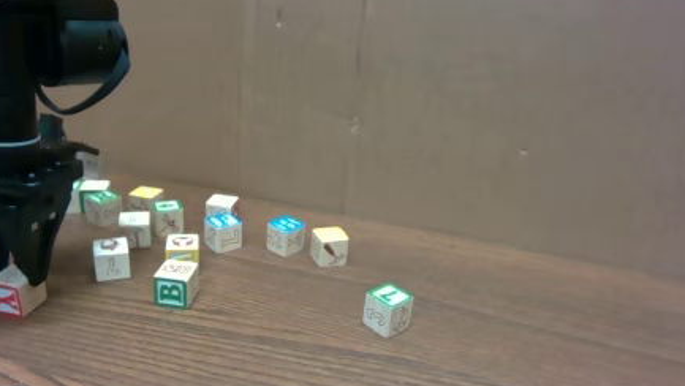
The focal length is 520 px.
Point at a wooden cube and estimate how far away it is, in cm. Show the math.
Pixel: (111, 249)
Edges: (110, 239), (113, 279)
Span in pixels = sqrt((113 - 110)^2 + (279 - 239)^2) = 40 px
Actual span: about 3.7 cm
Distance from the camera = focal length * actual span / span in pixels = 520 * 3.7 / 40 = 48.1 cm
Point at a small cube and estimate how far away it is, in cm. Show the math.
Pixel: (388, 301)
Edges: (383, 335), (392, 285)
Span in pixels = sqrt((392 - 383)^2 + (335 - 285)^2) = 51 px
Actual span: about 4.2 cm
Distance from the camera = focal length * actual span / span in pixels = 520 * 4.2 / 51 = 42.8 cm
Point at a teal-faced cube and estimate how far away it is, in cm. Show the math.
Pixel: (287, 230)
Edges: (286, 215), (286, 255)
Span in pixels = 255 - 215 = 40 px
Actual span: about 4.1 cm
Distance from the camera = focal length * actual span / span in pixels = 520 * 4.1 / 40 = 53.3 cm
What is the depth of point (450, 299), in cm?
48.7
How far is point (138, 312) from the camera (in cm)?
43.5
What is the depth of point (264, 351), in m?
0.40
